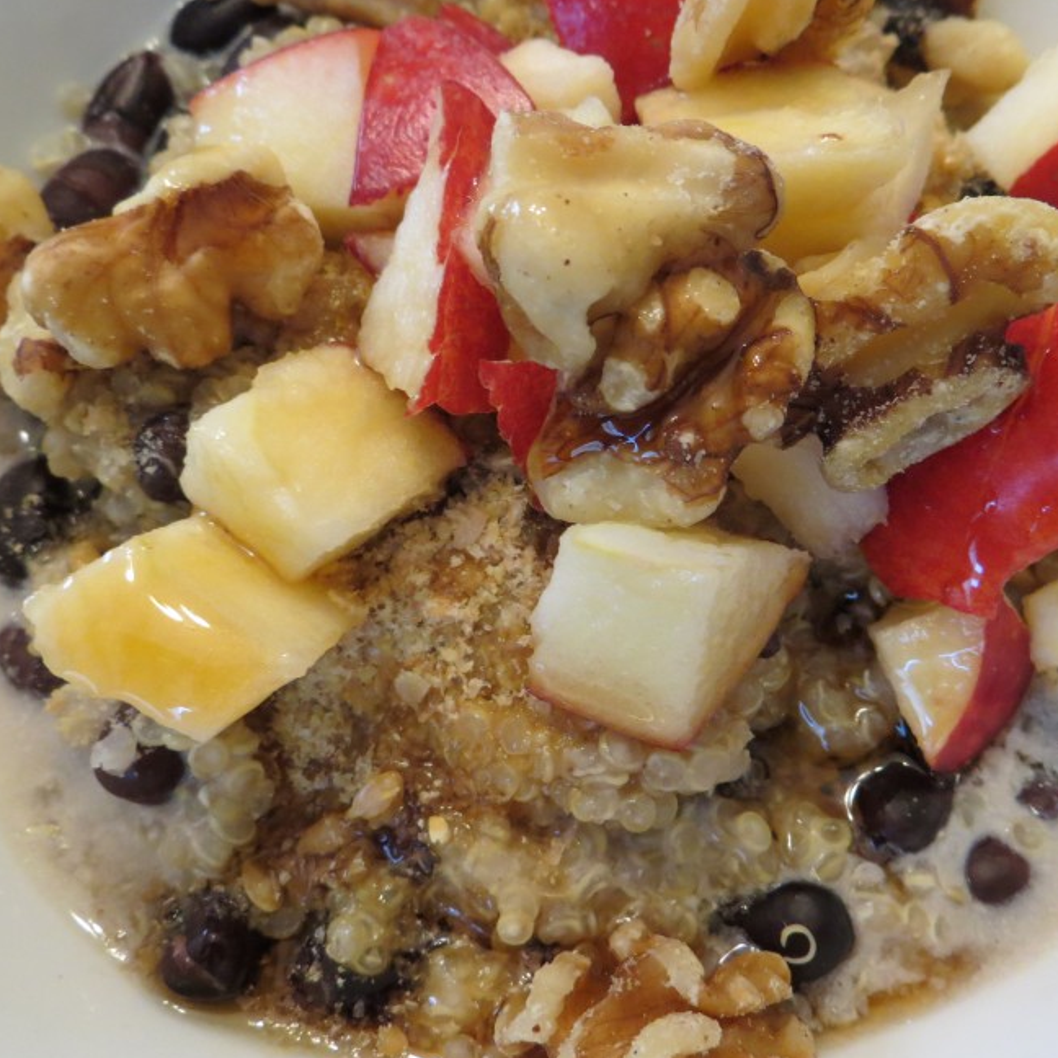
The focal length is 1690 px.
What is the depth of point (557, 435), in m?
0.122
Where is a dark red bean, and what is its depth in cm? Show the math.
Position in the image: (799, 928)
Opposite edges: (732, 906), (854, 947)
Size in the image = √((854 - 732)² + (947 - 906)²) = 129 px
True size ≈ 1.0 cm
Distance = focal length × true size / size in the image = 1690 × 1.0 / 129 = 13.1 cm
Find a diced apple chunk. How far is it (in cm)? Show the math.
Position in the image: (186, 627)
Opposite edges: (30, 621), (360, 621)
Size in the image = 360 - 30 = 330 px
True size ≈ 2.4 cm
Distance = focal length × true size / size in the image = 1690 × 2.4 / 330 = 12.3 cm
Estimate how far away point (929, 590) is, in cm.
13.1
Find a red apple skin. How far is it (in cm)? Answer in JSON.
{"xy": [1039, 449], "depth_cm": 12.5}
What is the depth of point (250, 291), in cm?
13.3
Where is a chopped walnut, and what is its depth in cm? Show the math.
Position in the image: (934, 330)
Opposite edges: (823, 440), (1053, 209)
Size in the image = √((1053 - 823)² + (440 - 209)²) = 326 px
True size ≈ 2.3 cm
Distance = focal length × true size / size in the image = 1690 × 2.3 / 326 = 11.9 cm
